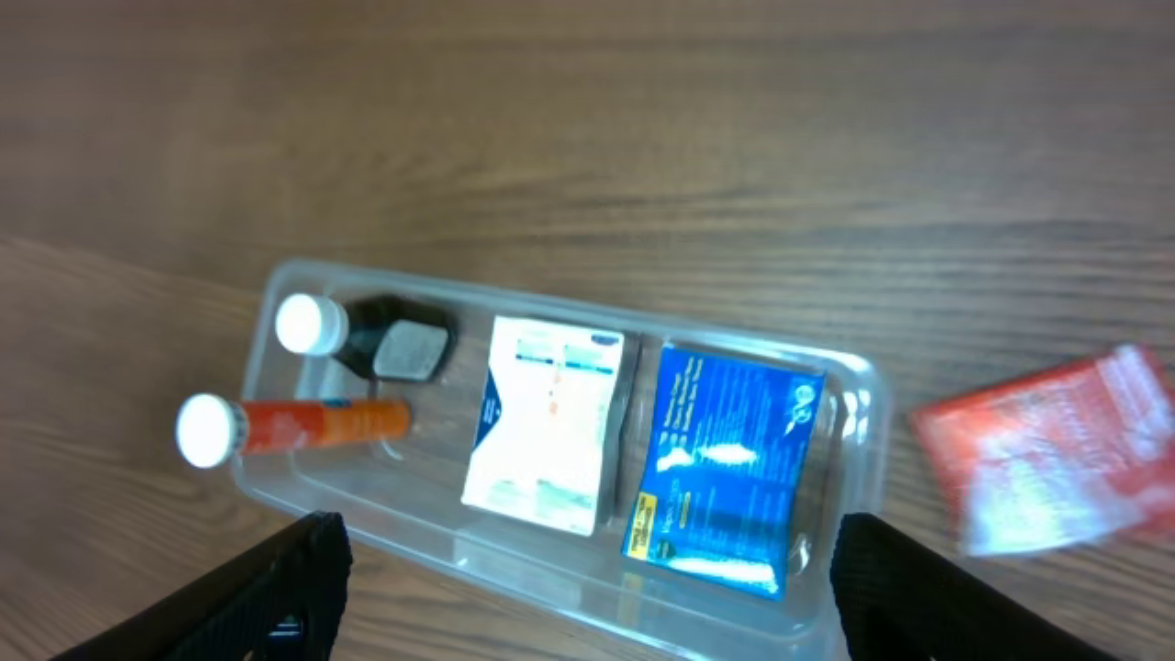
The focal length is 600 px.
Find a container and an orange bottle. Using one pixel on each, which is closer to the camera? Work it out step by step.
Container: pixel (390, 485), depth ≈ 40.5 cm
Orange bottle: pixel (226, 428), depth ≈ 27.6 cm
Compare the depths: 27.6 < 40.5
Answer: orange bottle
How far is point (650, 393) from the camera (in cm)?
34.9
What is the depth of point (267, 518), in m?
0.44
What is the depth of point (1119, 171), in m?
0.28
